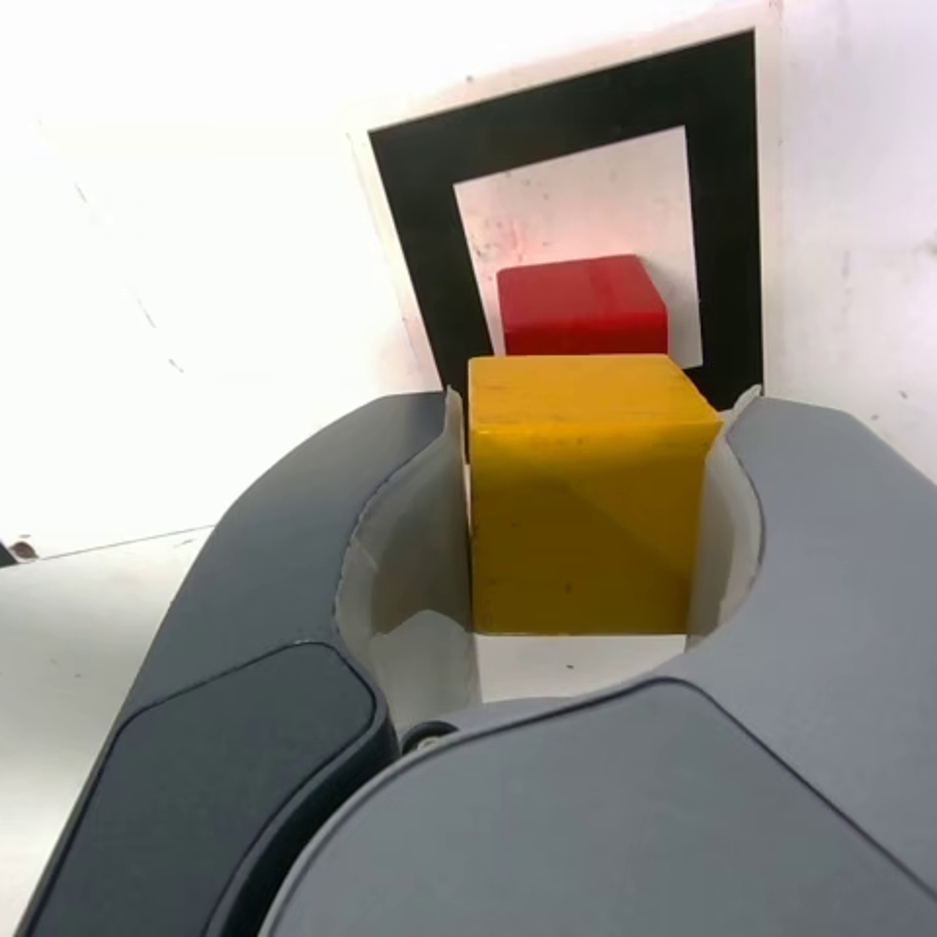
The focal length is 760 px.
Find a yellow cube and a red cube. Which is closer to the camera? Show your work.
Yellow cube: pixel (588, 444), depth ≈ 10.6 cm
Red cube: pixel (574, 307), depth ≈ 18.5 cm
Compare the depths: 10.6 < 18.5
Answer: yellow cube
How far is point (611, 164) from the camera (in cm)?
19.9
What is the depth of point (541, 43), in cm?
18.3
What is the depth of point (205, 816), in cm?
6.1
